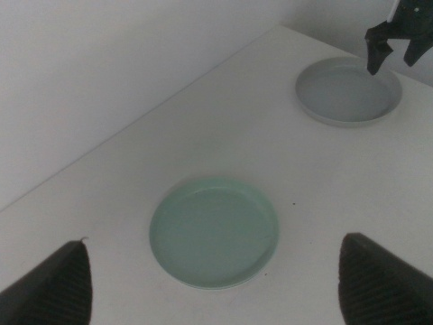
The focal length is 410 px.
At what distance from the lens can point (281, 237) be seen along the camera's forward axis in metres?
0.586

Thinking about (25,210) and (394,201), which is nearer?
(394,201)

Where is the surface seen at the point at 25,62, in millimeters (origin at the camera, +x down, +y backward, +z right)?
(-141, -569, -269)

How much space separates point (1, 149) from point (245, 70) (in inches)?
19.20

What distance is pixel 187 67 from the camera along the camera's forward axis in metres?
0.809

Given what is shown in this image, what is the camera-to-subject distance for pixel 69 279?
10.1 cm

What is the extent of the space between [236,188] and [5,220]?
38.0 cm

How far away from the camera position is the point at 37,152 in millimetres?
660

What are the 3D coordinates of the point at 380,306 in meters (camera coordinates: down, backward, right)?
(0.033, -0.097, 0.038)

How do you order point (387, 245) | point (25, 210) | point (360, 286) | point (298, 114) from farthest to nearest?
1. point (298, 114)
2. point (25, 210)
3. point (387, 245)
4. point (360, 286)

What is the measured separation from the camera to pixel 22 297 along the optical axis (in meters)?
0.084

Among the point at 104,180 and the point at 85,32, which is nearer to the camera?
the point at 85,32

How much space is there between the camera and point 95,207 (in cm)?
66.4

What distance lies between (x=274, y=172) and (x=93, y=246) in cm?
30.7

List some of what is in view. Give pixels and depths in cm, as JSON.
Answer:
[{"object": "green bowl", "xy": [215, 231], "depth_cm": 60.2}]

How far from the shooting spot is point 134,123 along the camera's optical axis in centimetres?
78.9

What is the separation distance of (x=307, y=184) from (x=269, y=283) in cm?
17.2

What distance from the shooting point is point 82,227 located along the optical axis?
639 millimetres
